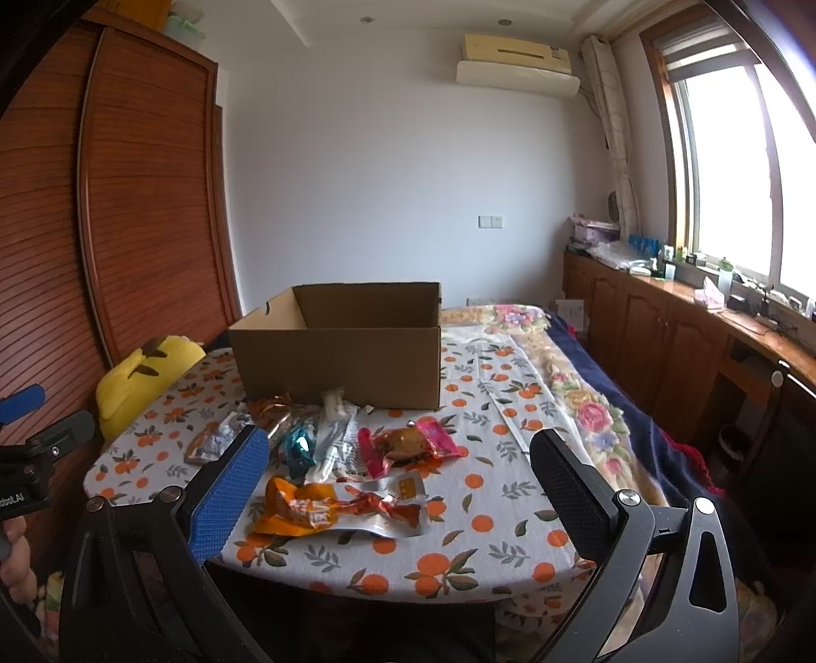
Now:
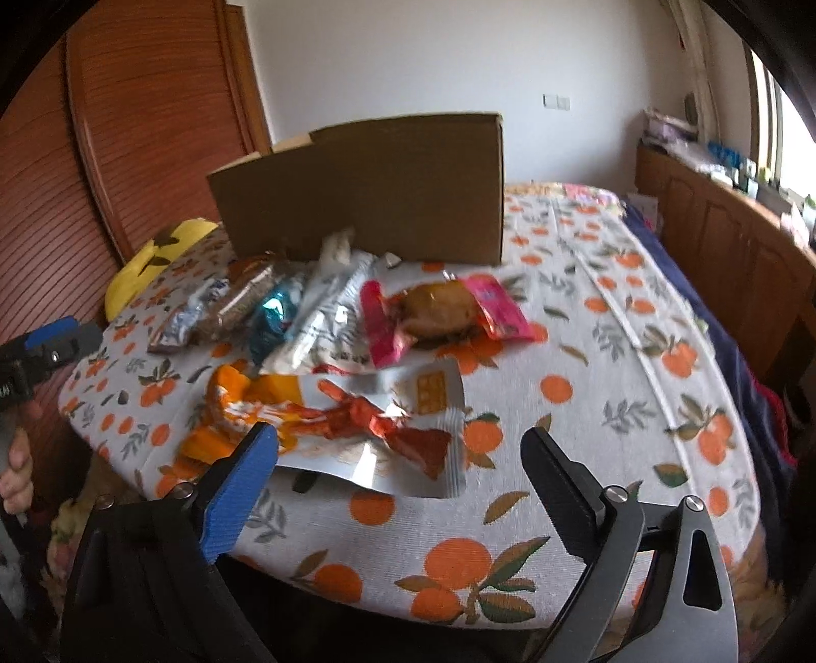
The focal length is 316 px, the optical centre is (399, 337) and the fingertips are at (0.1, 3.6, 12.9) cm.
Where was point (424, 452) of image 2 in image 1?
[408, 516]
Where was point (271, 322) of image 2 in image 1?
[303, 452]
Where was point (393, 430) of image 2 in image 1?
[390, 507]
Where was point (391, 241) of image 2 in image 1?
[366, 395]
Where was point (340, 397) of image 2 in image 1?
[358, 493]
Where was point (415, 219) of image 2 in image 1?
[384, 383]
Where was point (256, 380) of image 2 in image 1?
[301, 486]
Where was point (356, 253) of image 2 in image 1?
[347, 406]
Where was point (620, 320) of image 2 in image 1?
[516, 436]
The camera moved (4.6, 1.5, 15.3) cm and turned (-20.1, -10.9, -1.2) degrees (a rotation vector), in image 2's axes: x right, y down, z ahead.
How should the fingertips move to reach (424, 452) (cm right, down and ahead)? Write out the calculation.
Same point in image 1: (408, 516)
Lens distortion: too large to triangulate
Estimated depth: about 13.5 cm
Right of the camera: about 1.1 cm
Down from the camera: about 5.2 cm
Offset = (right, down, depth) - fingertips = (1.1, 5.2, 13.5) - (0.1, 3.6, 12.9) = (1.0, 1.6, 0.6) cm
Would closing now pinch that exact spot? maybe
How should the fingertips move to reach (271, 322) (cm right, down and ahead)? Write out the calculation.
Same point in image 1: (303, 452)
Lens distortion: small
Without the rotation = (303, 452) rotated by (20.1, 10.9, 1.2) degrees = (369, 333)
Shift in x = 369 - 271 = 98 px
Pixels from centre = 369 - 399 = -30 px
Depth = (focal length * move right - pixels from centre * move ahead) / shift = (316 * 4.6 - (-30) * 15.3) / 98 = (1453.6 - (-459)) / 98 = 1912.6 / 98 = 19.5 cm
Right of the camera: about -8.4 cm
Down from the camera: about -1.0 cm
Offset = (right, down, depth) - fingertips = (-8.4, -1.0, 19.5) - (0.1, 3.6, 12.9) = (-8.5, -4.6, 6.6) cm
Would closing now pinch that exact spot? no
